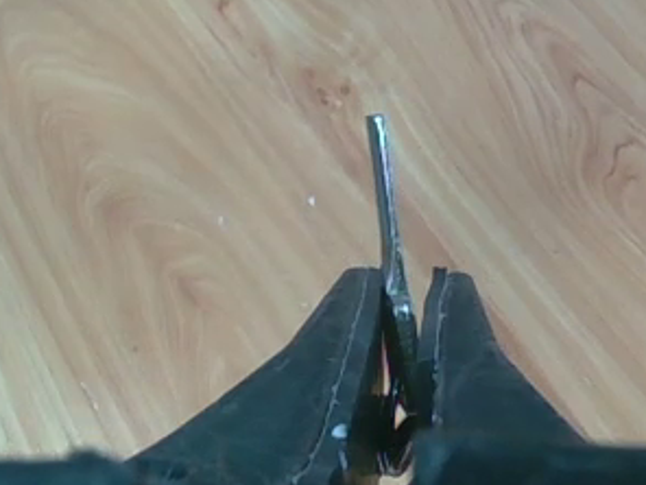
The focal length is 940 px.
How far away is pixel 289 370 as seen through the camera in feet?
0.337

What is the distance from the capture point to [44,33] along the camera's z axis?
457 mm

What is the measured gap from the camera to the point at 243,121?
43.2 cm

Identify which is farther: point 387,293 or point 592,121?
point 592,121

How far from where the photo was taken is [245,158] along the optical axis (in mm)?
424

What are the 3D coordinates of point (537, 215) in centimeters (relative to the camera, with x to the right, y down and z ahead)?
(9.5, -1.2, 40.3)

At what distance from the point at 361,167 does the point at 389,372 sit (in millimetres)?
316

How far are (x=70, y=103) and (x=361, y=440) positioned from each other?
0.378 meters

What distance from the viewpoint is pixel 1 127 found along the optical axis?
0.438 meters

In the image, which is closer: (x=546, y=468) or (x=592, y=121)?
(x=546, y=468)

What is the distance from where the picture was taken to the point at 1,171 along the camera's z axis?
42.9 cm

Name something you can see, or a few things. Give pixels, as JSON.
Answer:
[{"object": "key", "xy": [383, 199]}]

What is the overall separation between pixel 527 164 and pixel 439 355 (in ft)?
1.056

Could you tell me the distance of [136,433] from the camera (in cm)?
37.9

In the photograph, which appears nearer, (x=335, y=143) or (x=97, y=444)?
(x=97, y=444)

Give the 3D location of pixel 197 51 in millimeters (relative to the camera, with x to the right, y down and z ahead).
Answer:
(-58, -91, 448)

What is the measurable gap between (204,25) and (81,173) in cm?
9.3

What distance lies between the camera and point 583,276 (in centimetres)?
39.1
